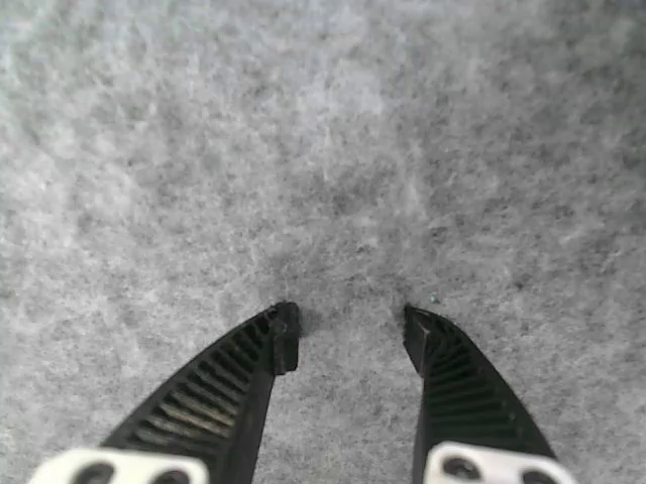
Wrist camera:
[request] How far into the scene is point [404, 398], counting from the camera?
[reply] 130mm
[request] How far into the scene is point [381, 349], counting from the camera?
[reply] 123mm
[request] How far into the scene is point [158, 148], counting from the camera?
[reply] 102mm
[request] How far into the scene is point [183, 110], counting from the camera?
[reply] 98mm
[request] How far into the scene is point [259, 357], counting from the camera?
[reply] 98mm
